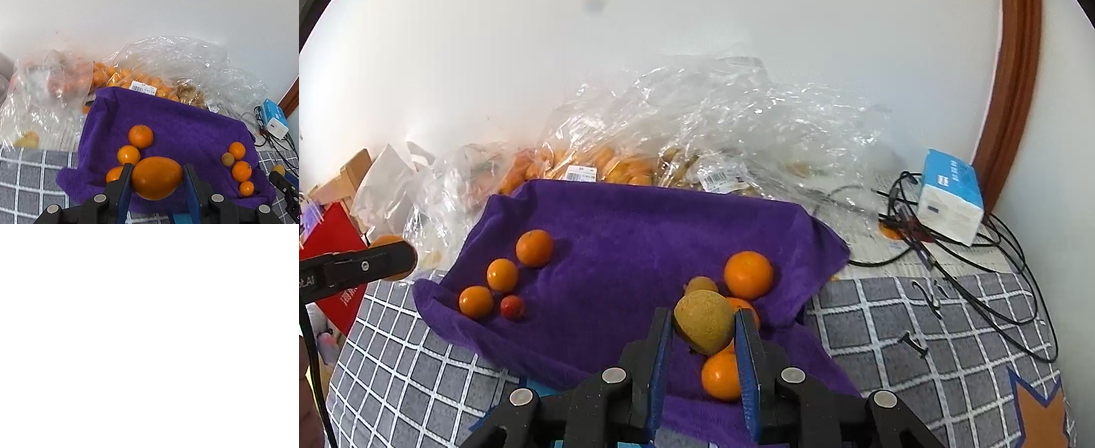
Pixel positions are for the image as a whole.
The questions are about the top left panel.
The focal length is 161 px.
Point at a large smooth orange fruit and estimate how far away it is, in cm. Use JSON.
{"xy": [156, 179], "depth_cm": 10.2}
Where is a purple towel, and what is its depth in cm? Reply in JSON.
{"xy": [181, 123], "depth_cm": 34.2}
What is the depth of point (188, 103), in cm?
36.3
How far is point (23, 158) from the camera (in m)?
0.177
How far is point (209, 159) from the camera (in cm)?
29.8
